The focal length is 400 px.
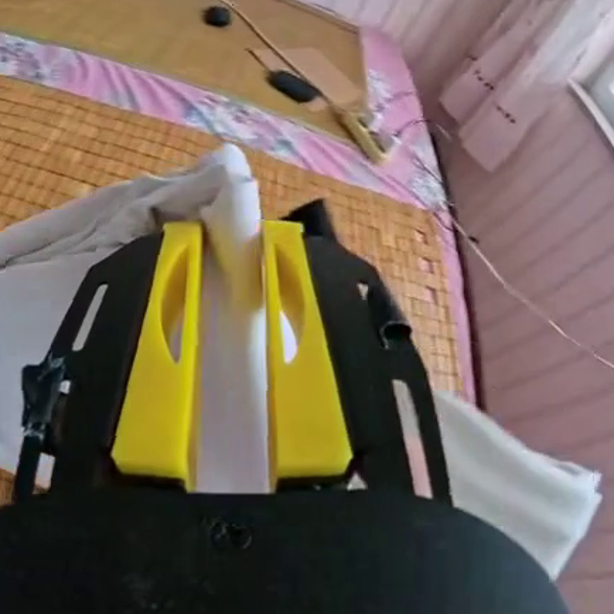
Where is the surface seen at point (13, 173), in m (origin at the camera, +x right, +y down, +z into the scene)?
(-0.533, -0.227, 0.563)

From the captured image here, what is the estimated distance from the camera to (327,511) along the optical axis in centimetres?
5.5

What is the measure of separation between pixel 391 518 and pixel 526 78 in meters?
2.245

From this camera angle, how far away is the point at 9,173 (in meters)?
0.558

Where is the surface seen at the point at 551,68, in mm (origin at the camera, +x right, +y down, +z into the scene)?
(1286, -1090, 1584)

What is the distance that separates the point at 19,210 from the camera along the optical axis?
54.5cm

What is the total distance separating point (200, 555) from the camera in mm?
48

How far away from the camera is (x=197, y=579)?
4.6 cm

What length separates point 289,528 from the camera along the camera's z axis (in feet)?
0.174

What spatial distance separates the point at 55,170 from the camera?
0.605 meters

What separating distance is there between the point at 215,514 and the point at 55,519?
2.3 centimetres

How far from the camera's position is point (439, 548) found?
0.053m

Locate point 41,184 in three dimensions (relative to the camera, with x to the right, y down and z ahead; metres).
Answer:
(-0.475, -0.207, 0.583)

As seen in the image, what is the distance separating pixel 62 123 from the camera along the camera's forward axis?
645 millimetres
